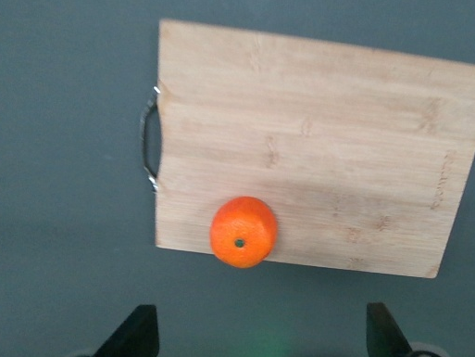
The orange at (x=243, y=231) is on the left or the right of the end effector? It's left for the orange at (x=243, y=231).
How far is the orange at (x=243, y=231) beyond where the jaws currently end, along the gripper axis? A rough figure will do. 0.19 metres forward.
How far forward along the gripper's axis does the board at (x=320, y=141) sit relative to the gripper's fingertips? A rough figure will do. Still 0.22 metres.
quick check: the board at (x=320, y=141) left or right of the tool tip Right, I think.
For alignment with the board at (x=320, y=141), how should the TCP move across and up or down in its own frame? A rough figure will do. Move the gripper 0.05 metres right and 0.10 metres up.
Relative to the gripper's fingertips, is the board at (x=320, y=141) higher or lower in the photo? The board at (x=320, y=141) is higher in the photo.
